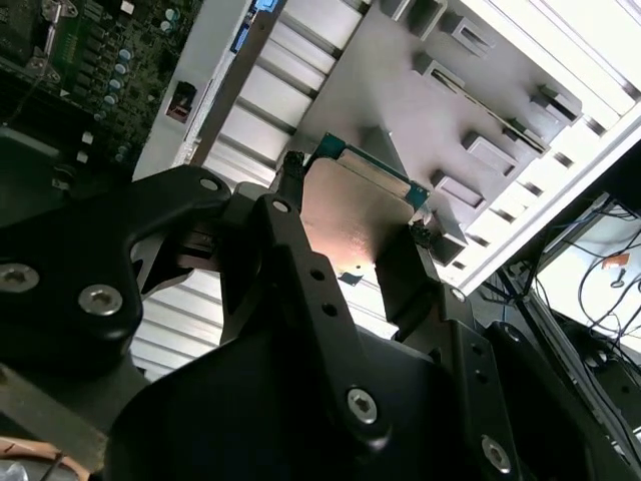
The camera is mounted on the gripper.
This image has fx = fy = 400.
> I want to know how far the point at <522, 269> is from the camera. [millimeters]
That's 1535 millimeters.
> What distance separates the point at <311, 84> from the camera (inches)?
Roughly 13.8 inches from the viewpoint.
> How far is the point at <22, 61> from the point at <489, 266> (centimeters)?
Somewhere around 50.5 centimeters.
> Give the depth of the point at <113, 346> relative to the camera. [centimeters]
About 6.1 centimeters.
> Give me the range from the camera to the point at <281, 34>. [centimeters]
Depth: 32.8 centimeters.
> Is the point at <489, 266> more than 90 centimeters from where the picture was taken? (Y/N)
N
